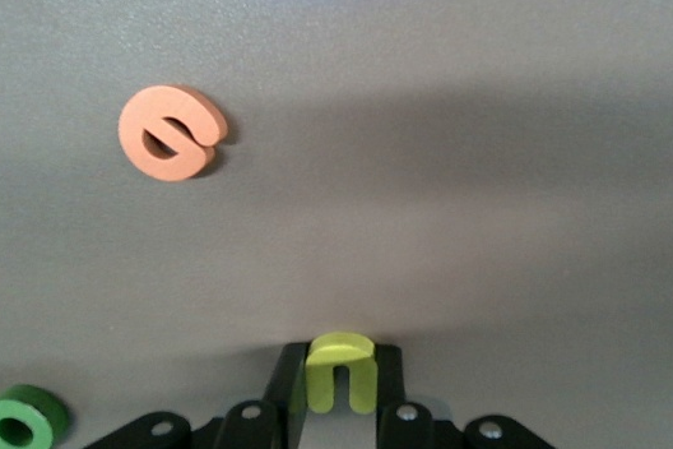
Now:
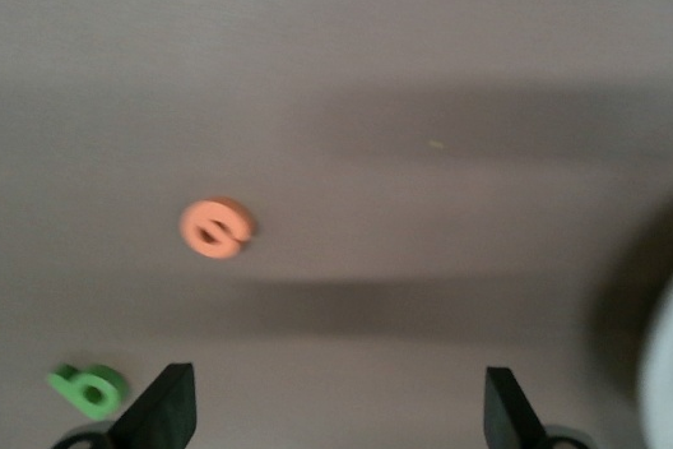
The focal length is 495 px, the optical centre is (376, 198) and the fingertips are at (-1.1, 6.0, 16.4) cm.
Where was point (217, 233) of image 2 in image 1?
[173, 138]
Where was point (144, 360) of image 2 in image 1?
[94, 370]
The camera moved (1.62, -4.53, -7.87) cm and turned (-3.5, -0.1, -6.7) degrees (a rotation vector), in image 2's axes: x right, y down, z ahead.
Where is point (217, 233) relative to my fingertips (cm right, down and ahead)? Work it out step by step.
In image 1: (173, 138)
Lens distortion: small
Corrected for the turn = (173, 138) rotated by (3.5, 0.1, 6.7) degrees = (182, 84)
Shift in y = 84 - 233 = -149 px
Pixels from centre = 84 - 198 = -114 px
Depth = (focal length × move down - pixels from centre × move ahead) / shift = (495 × (-4.53) - (-114) × (-7.87)) / (-149) = (-2242.35 - 897.18) / (-149) = -3139.53 / (-149) = 21.1 cm
Right of the camera = (x - centre x) × depth / focal length = (217 - 376) × 21.1 / 495 = -6.8 cm
Down from the camera = (y - centre y) × depth / focal length = (233 - 198) × 21.1 / 495 = 1.5 cm
Offset = (right, down, depth) - fingertips = (-6.8, 1.5, 21.1) - (-1.1, 6.0, 16.4) = (-5.7, -4.5, 4.7) cm
Is that point where the fingertips would close? no
